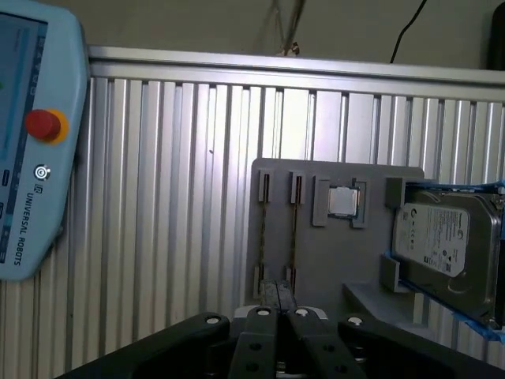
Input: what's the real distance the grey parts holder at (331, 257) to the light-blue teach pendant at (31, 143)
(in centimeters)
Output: 35.4
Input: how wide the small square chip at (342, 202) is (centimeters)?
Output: 3.3
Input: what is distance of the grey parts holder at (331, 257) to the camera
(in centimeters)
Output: 36.9
